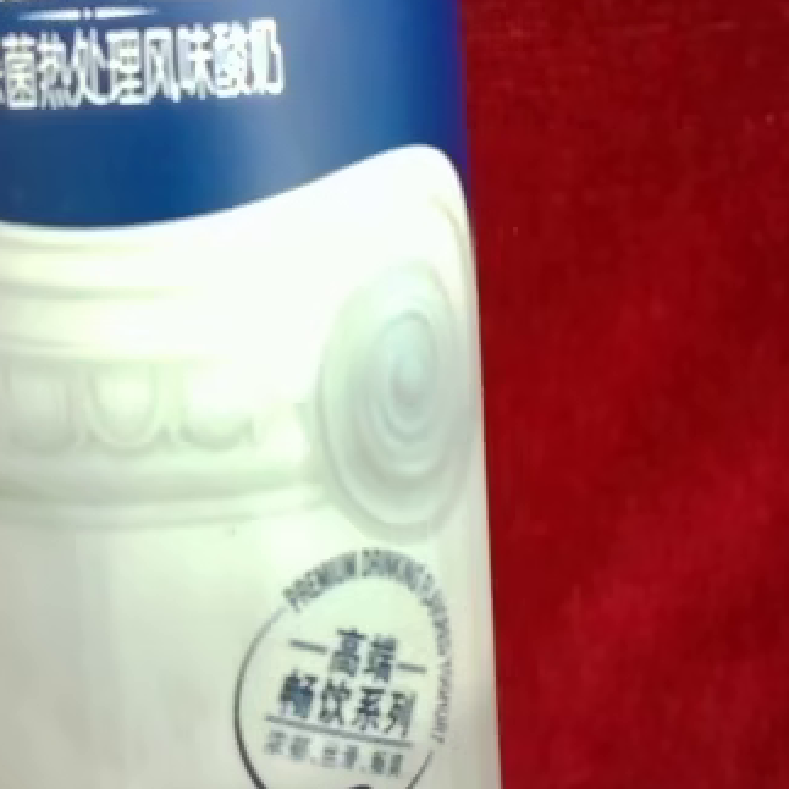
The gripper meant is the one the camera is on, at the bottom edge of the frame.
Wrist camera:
Compared with the fingertips, the red cloth seen at 738,25 sits off to the side by 46 mm to the right.
The axial distance from the jaws to the red cloth seen at 738,25 is 50 mm.
Depth aside, aligning with the bottle seen at 147,50 needs a move of 9 mm to the left and 57 mm up.
